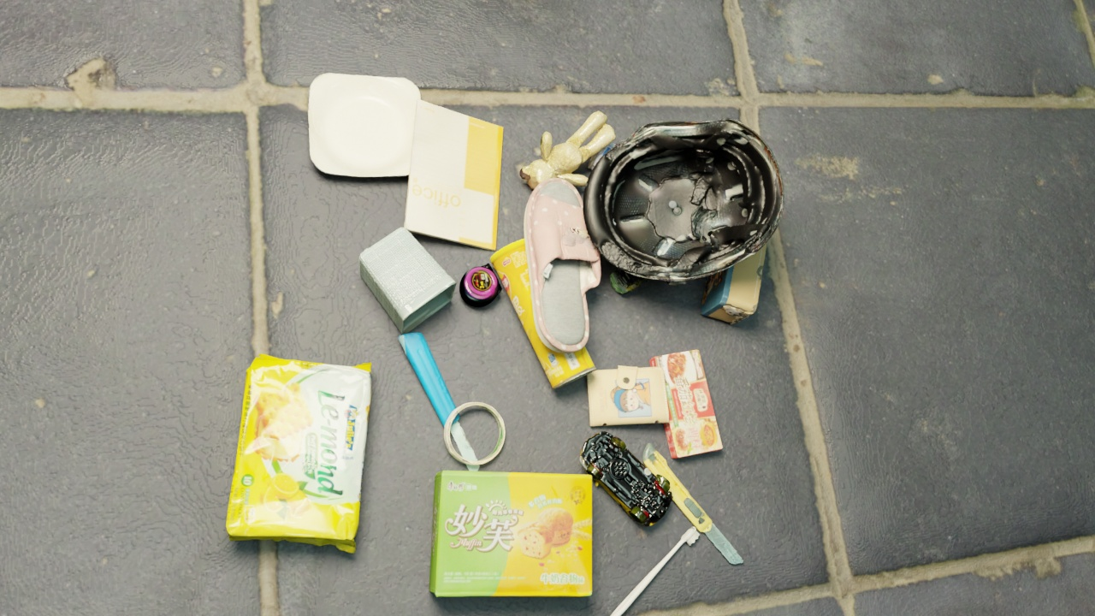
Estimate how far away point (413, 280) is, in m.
1.04
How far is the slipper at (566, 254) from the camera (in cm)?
110.3
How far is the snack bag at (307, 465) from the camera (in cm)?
100.5
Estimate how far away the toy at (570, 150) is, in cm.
118.4
